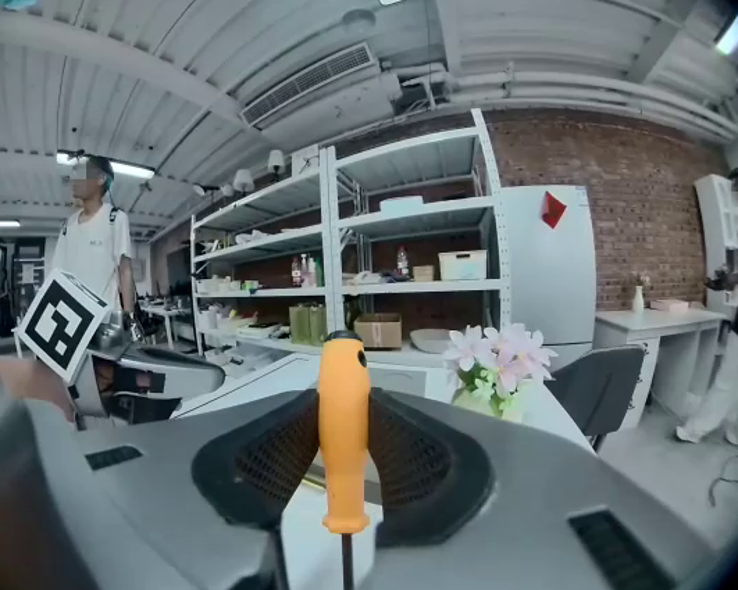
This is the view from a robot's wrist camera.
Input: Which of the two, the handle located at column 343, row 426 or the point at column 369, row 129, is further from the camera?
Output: The point at column 369, row 129, by depth.
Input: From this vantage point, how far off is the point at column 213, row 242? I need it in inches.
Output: The camera is 80.5 in from the point at column 213, row 242.
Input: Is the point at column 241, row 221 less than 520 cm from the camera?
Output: Yep
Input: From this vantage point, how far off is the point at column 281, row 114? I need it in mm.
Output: It's about 1428 mm away.
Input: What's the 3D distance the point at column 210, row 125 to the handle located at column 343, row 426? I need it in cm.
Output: Somewhere around 290.6 cm.
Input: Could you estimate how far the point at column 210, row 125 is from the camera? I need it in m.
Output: 1.502 m, roughly.
